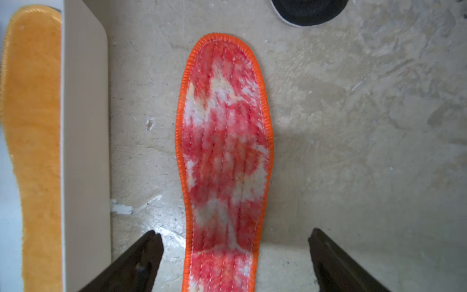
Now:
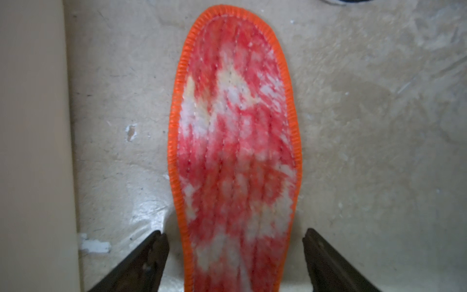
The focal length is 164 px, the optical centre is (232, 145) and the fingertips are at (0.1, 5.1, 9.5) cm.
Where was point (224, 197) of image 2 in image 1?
[215, 170]
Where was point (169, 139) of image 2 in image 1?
[176, 127]
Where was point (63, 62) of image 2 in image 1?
[106, 76]
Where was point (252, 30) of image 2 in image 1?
[235, 49]
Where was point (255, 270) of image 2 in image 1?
[239, 227]
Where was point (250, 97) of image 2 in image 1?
[234, 96]
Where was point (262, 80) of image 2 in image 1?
[242, 84]
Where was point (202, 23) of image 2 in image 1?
[199, 46]
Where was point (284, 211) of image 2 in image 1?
[261, 180]
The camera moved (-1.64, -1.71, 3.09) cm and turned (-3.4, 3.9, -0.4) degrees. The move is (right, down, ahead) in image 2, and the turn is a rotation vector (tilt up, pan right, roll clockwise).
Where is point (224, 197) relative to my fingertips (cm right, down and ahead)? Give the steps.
Same point in image 1: (215, 170)
Lens distortion: small
With the camera's turn undone = (215, 170) rotated by (3.4, -3.9, 0.4) degrees = (204, 160)
Disparity in y = 160 - 197 = -37 px
Pixels from centre = 160 - 145 = 15 px
Depth = (focal length * move down - pixels from centre * move ahead) / disparity = (164 * (-1.71) - 15 * 3.09) / (-37) = (-280.44 - 46.35) / (-37) = -326.79 / (-37) = 8.8 cm
Right of the camera ~ -0.4 cm
Down from the camera ~ 2.6 cm
Offset = (right, down, depth) - fingertips = (-0.4, 2.6, 8.8) - (0.1, 5.1, 9.5) = (-0.5, -2.5, -0.7) cm
Between the fingers? no
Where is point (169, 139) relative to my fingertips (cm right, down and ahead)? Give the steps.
Same point in image 1: (176, 127)
Lens distortion: small
With the camera's turn undone = (176, 127) rotated by (3.4, -3.9, 0.4) degrees = (163, 116)
Disparity in y = 116 - 139 = -23 px
Pixels from centre = 116 - 145 = -29 px
Depth = (focal length * move down - pixels from centre * move ahead) / disparity = (164 * (-1.71) - (-29) * 3.09) / (-23) = (-280.44 - (-89.61)) / (-23) = -190.83 / (-23) = 8.3 cm
Right of the camera = (x - centre x) * depth / focal length = (169 - 232) * 8.3 / 164 = -3.2 cm
Down from the camera = (y - centre y) * depth / focal length = (139 - 145) * 8.3 / 164 = -0.3 cm
Offset = (right, down, depth) - fingertips = (-3.2, -0.3, 8.3) - (0.1, 5.1, 9.5) = (-3.3, -5.4, -1.2) cm
Between the fingers? no
